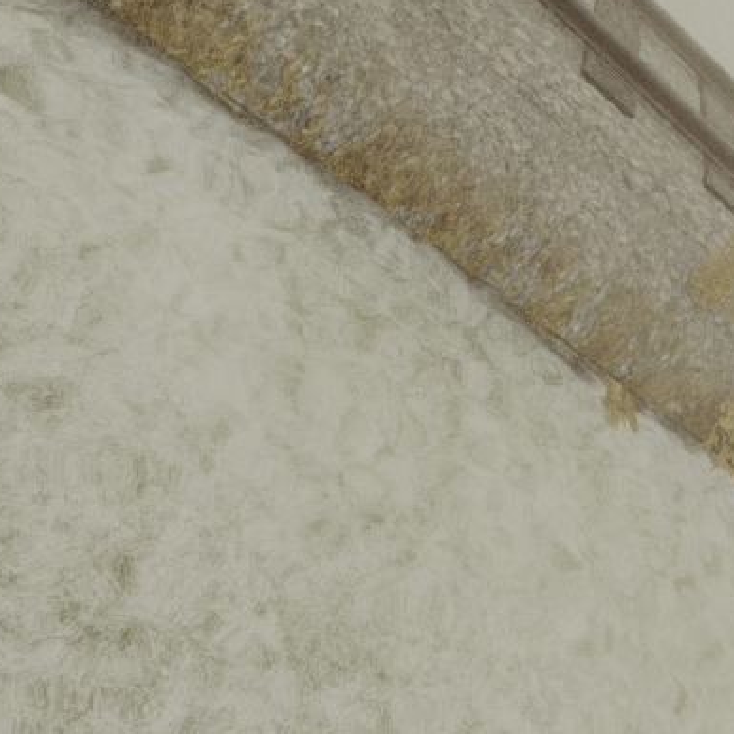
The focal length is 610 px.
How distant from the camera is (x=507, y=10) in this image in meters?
4.01

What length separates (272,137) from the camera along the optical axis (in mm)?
3492

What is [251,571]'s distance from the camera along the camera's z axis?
3.14 metres

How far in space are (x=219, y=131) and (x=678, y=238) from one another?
331cm

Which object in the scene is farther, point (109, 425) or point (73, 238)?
point (73, 238)

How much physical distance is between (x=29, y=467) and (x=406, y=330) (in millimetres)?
2049

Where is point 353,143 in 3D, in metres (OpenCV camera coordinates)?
(-0.07, -1.32, 3.48)

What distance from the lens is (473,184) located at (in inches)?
140

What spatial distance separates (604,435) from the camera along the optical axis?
4080 mm

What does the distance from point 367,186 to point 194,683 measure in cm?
261

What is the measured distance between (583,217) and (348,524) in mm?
2400

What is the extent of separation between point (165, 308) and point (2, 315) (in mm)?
700

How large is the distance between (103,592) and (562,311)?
2.89 metres

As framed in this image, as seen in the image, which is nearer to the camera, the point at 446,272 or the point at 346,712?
the point at 346,712

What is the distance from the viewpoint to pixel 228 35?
128 inches

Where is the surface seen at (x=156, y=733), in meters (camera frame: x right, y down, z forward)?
(-0.80, 1.42, 2.76)

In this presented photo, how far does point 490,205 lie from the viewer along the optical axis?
11.8 ft

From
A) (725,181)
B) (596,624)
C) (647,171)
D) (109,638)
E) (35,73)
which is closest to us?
(109,638)

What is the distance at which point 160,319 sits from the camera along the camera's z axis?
3386mm

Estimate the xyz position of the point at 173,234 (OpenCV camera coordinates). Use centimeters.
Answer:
(-106, -77, 356)

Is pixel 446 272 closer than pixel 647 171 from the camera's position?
Yes

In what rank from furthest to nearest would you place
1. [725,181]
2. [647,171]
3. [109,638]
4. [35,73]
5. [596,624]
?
[725,181], [647,171], [596,624], [35,73], [109,638]

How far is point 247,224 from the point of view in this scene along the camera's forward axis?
11.9ft
